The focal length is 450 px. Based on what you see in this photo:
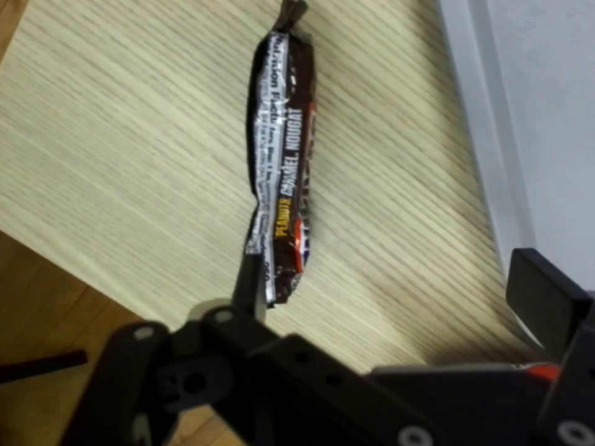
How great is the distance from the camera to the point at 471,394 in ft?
0.284

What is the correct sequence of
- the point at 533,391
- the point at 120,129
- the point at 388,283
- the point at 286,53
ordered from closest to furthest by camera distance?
1. the point at 533,391
2. the point at 286,53
3. the point at 120,129
4. the point at 388,283

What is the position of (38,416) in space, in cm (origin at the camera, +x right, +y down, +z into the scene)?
(-72.9, 54.6, 129.0)

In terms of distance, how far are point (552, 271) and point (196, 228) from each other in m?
0.156

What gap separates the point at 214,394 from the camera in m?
0.108

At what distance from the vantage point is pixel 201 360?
0.105 meters

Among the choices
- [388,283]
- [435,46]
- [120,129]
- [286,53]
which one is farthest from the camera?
[388,283]

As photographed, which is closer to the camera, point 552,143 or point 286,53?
point 286,53

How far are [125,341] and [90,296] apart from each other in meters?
1.130

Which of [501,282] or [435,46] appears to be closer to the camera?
[435,46]

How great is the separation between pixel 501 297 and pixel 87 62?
22.5 cm

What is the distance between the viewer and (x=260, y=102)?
0.169 meters

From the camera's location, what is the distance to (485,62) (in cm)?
17.7

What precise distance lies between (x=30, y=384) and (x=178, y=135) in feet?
4.346

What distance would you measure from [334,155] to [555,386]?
0.144 metres

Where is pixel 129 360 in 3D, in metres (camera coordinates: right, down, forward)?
(-0.036, 0.029, 0.096)

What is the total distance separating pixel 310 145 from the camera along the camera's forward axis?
0.603ft

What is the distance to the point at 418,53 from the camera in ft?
0.614

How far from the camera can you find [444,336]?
0.240 meters

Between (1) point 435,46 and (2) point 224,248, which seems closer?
(1) point 435,46

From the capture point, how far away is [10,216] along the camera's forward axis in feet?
0.756

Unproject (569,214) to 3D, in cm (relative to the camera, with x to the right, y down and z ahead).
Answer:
(12.5, -0.4, 20.7)

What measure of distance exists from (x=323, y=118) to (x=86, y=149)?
0.112m
